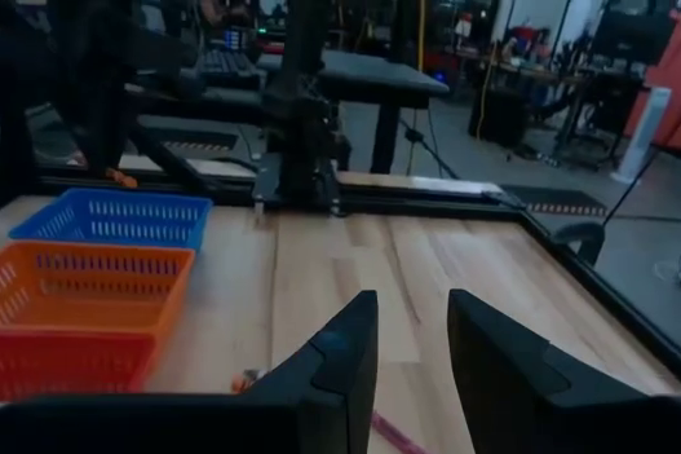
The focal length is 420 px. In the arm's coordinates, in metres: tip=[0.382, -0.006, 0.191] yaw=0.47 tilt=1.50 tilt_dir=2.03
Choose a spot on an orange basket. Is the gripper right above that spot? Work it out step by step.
Orange basket: pixel (70, 286)
Where the gripper would land: below the image
Gap right in the image ≈ -0.260 m
Gap up in the image ≈ 0.232 m
Image right, in the arm's axes = (cos(yaw), sin(yaw)) = (cos(0.47), sin(0.47)) = (0.892, 0.453)
Image up, in the arm's axes = (-sin(yaw), cos(yaw)) = (-0.453, 0.892)
Move = gap right × image right + gap up × image up = -0.260 × (0.892, 0.453) + 0.232 × (-0.453, 0.892) = (-0.337, 0.089) m
Target = tip + move = (0.382, -0.006) + (-0.337, 0.089) = (0.045, 0.083) m
Length of the move = √((-0.337)² + 0.089²) = 0.349 m
Lined up (within 0.02 m)? 0.349 ≥ 0.02, so no
